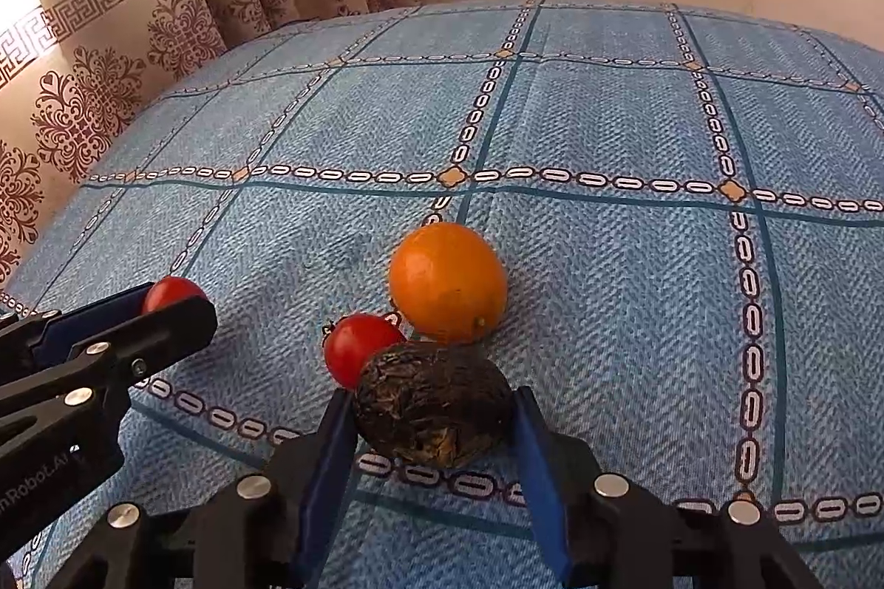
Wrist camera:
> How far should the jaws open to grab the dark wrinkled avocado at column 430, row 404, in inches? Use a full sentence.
The dark wrinkled avocado at column 430, row 404 measures 1.6 in across.
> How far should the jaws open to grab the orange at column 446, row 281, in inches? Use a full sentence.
The orange at column 446, row 281 measures 1.4 in across.
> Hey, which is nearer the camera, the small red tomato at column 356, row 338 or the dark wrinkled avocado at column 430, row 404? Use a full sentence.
Between the small red tomato at column 356, row 338 and the dark wrinkled avocado at column 430, row 404, the one more in the foreground is the dark wrinkled avocado.
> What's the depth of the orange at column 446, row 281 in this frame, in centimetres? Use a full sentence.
From the lens, the orange at column 446, row 281 is about 13.5 cm away.
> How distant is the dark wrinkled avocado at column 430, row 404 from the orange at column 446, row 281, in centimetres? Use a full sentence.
Taking depth into account, the orange at column 446, row 281 and the dark wrinkled avocado at column 430, row 404 are 4.3 cm apart.
